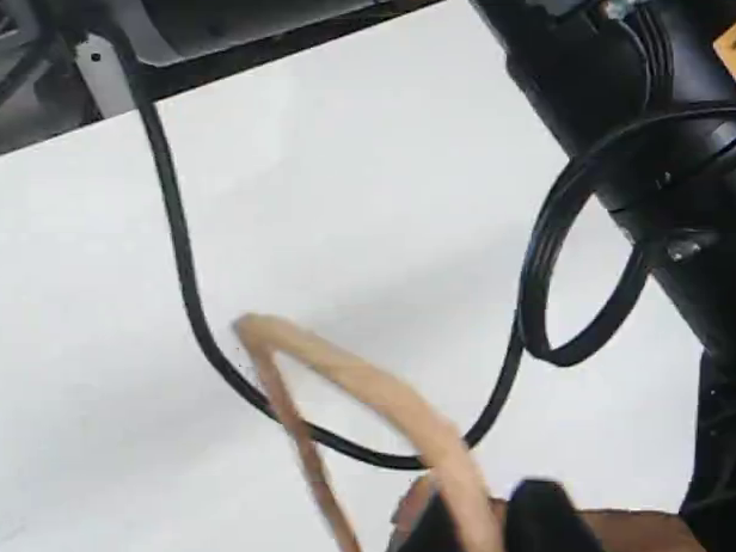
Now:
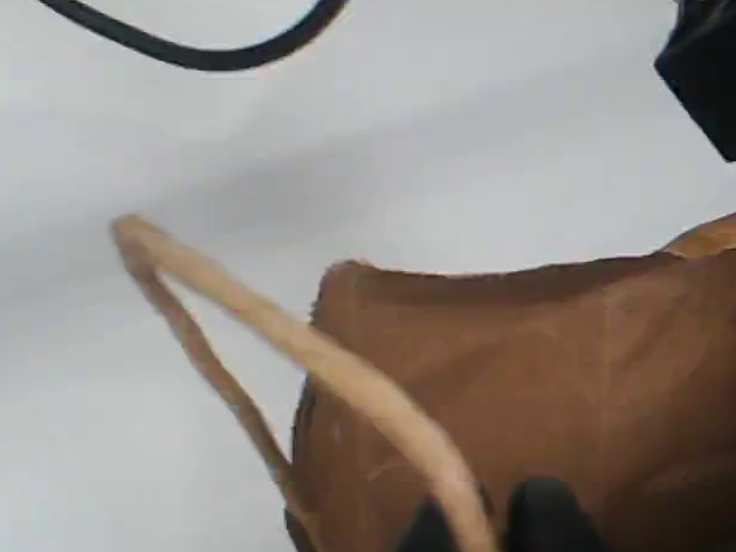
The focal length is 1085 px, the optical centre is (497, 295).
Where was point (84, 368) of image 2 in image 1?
[273, 478]
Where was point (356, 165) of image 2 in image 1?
[487, 271]
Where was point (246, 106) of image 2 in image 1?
[384, 220]
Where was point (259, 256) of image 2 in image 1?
[411, 364]
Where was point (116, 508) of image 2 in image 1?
out of view
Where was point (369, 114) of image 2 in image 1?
[494, 219]
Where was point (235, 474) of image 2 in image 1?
out of view
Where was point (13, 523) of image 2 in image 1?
out of view
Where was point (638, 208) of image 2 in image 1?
out of view
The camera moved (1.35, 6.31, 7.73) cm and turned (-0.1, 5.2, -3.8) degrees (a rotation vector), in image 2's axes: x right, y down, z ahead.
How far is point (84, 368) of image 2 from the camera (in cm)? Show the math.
Same point in image 1: (273, 478)
Lens distortion: small
Corrected for the turn = (273, 478) rotated by (0.1, -5.2, 3.8) degrees = (156, 461)
Shift in y = 461 − 368 = 93 px
Pixels from centre = 461 − 295 = 166 px
Depth = (focal length × move down − pixels from centre × move ahead) / shift = (1085 × 6.31 − 166 × 7.73) / 93 = (6846.35 − 1283.18) / 93 = 5563.17 / 93 = 59.8 cm
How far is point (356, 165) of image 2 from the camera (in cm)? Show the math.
Same point in image 1: (487, 271)
Lens distortion: small
Corrected for the turn = (487, 271) rotated by (0.1, -5.2, 3.8) degrees = (390, 265)
Shift in y = 265 − 165 = 100 px
Pixels from centre = 265 − 295 = -30 px
Depth = (focal length × move down − pixels from centre × move ahead) / shift = (1085 × 6.31 − (-30) × 7.73) / 100 = (6846.35 − (-231.9)) / 100 = 7078.25 / 100 = 70.8 cm
